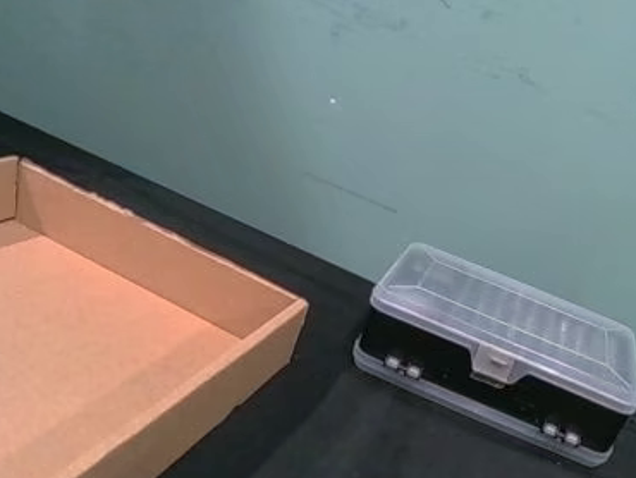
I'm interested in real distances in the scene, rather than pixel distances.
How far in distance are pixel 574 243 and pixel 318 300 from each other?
0.36 m

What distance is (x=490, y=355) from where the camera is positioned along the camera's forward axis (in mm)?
353

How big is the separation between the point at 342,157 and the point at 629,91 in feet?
1.01

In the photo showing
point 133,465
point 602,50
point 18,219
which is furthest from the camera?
point 602,50

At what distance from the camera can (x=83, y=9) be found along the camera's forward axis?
0.87m

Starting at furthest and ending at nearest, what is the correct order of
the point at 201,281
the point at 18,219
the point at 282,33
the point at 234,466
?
the point at 282,33
the point at 18,219
the point at 201,281
the point at 234,466

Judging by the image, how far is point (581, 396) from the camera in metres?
0.34

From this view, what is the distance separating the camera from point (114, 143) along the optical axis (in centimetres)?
91.0

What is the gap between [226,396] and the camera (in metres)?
0.31

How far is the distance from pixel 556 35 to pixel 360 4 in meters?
0.20

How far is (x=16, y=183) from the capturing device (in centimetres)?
42.2

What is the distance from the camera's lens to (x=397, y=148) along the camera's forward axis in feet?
2.41

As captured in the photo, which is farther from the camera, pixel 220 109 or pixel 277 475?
pixel 220 109

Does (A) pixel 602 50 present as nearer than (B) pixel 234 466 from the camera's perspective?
No

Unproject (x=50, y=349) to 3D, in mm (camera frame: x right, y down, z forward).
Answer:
(-125, 53, 333)

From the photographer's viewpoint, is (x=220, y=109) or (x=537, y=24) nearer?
(x=537, y=24)

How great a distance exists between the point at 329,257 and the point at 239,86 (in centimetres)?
22.2

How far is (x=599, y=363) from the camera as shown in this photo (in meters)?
0.36

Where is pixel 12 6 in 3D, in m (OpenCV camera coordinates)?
(-0.382, -0.293, 0.914)

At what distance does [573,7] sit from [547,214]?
201 mm

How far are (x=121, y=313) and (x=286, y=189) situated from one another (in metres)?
0.46

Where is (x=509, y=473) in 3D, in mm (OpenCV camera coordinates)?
(99, 122, 336)

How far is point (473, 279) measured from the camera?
41.2 centimetres
